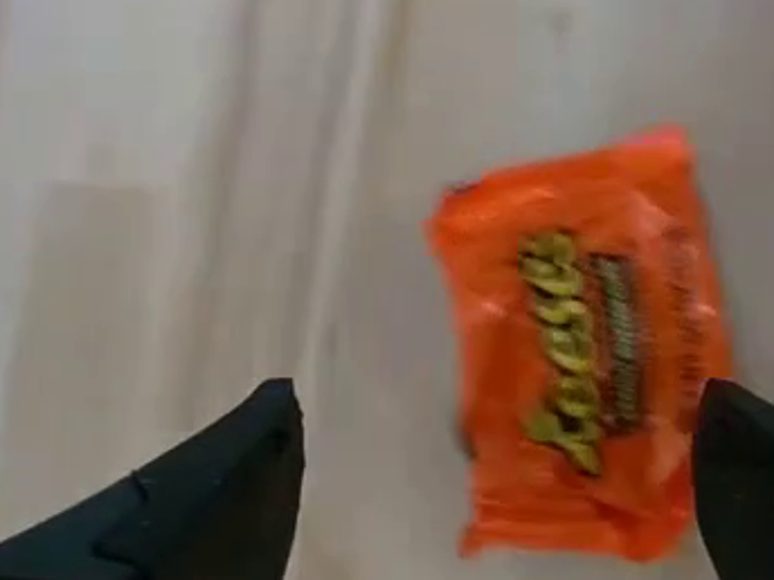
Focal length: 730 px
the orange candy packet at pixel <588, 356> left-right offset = Right by 1.4 centimetres.
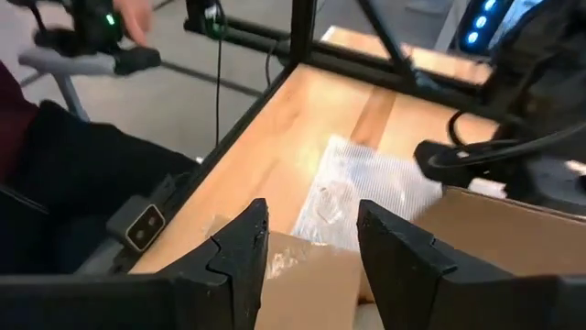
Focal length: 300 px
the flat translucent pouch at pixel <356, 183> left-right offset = Right by 7.8 centimetres.
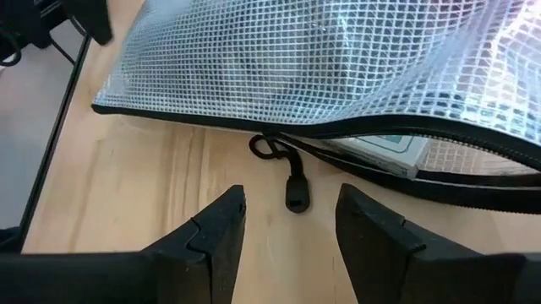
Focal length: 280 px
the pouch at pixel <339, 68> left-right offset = Right by 2.0 centimetres.
